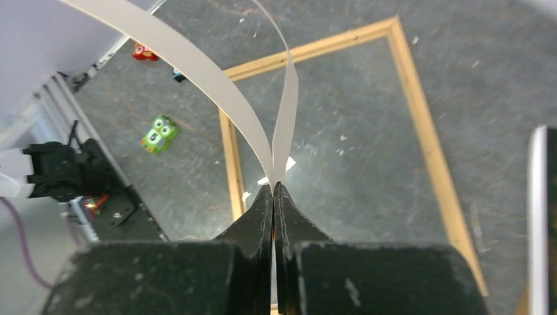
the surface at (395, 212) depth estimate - 43 centimeters.
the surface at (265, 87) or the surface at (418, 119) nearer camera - The surface at (418, 119).
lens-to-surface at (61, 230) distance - 57 centimeters.
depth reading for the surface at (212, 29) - 58 centimeters.
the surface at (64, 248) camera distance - 56 centimeters.
